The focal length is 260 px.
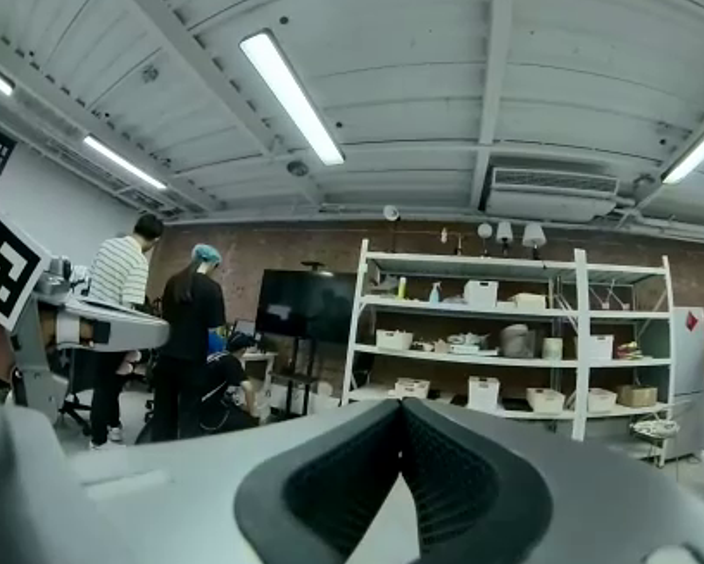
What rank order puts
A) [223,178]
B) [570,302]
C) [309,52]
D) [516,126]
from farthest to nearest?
[223,178] → [570,302] → [516,126] → [309,52]

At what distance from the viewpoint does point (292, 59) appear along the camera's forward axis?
150.7cm

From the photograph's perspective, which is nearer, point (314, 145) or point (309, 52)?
point (309, 52)

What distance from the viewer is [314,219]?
10.823 ft

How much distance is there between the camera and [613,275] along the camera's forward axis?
166.7cm

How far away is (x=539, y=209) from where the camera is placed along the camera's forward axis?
7.044 feet

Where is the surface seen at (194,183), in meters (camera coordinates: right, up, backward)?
(-2.348, 1.389, -3.515)

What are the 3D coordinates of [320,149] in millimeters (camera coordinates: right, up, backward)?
(-275, 1031, -1929)

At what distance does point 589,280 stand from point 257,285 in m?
3.86

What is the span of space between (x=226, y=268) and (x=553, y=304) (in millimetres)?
3974

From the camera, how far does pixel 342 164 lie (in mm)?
2675

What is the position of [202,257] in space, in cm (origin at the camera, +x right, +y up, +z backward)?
(-94.4, 14.3, -158.7)

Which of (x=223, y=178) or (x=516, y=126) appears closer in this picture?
(x=516, y=126)

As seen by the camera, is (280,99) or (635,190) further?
(635,190)

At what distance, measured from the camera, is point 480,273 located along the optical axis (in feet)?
7.57

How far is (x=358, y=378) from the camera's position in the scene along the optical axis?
2.45m

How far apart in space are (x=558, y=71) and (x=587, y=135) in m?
0.72

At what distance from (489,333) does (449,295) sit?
565 mm

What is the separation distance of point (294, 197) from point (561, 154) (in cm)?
315.6

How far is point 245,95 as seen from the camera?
1885 mm

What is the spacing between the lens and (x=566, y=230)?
88.76 inches

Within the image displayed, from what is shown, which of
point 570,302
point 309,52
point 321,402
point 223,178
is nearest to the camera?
point 309,52

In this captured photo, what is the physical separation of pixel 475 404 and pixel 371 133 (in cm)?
245.7
